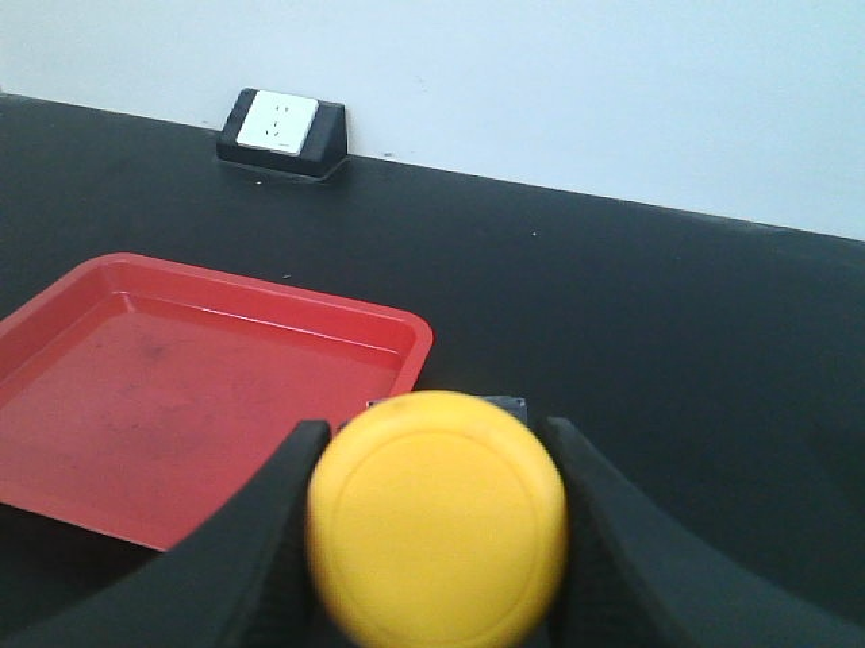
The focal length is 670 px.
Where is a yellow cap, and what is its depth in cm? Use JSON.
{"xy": [437, 532], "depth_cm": 8.7}
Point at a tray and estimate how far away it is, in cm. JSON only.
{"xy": [157, 377], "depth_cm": 53.1}
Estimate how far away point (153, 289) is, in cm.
61.1
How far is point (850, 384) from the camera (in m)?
0.577
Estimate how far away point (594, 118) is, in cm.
79.8
